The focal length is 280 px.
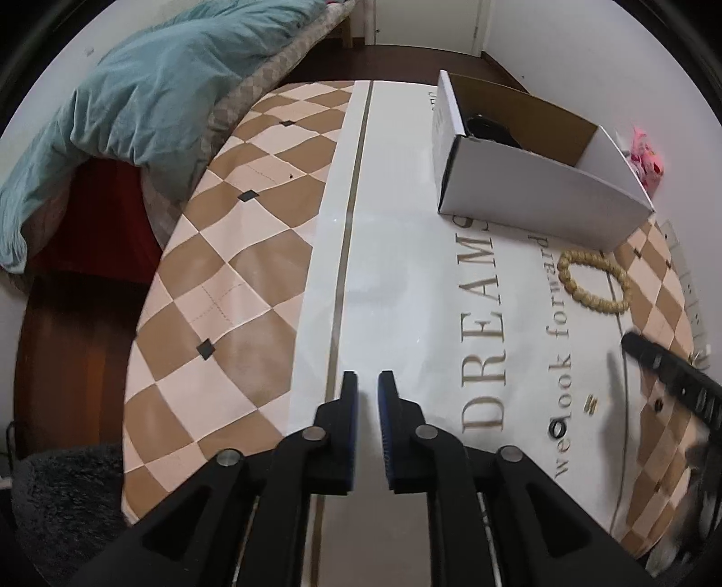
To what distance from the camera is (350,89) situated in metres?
0.28

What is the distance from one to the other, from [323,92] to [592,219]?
1.085 feet

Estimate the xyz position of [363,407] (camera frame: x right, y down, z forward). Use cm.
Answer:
(0.1, 5.4, 14.4)

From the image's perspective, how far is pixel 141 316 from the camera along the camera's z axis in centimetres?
16.8

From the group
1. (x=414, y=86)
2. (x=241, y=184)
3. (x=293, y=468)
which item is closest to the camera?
(x=293, y=468)

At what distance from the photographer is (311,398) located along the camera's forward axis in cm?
14.6

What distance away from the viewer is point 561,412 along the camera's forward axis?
136 mm

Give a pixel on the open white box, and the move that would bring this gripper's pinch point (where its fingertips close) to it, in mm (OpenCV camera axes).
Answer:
(542, 189), offset (120, -113, 13)

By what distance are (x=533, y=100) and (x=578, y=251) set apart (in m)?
0.15

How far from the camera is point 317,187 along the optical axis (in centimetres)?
20.3

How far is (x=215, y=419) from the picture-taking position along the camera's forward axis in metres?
0.14

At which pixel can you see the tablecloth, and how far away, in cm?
(234,270), 17.6 cm

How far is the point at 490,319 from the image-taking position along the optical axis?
0.526 ft

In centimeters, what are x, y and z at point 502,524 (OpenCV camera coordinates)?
(3.3, 5.1, 4.3)

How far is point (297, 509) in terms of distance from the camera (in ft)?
0.15

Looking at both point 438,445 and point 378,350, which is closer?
point 438,445

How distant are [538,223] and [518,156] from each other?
0.233ft

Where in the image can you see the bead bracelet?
(591, 281)

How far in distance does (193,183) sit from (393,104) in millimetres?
260

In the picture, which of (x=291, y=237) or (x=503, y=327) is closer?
(x=503, y=327)
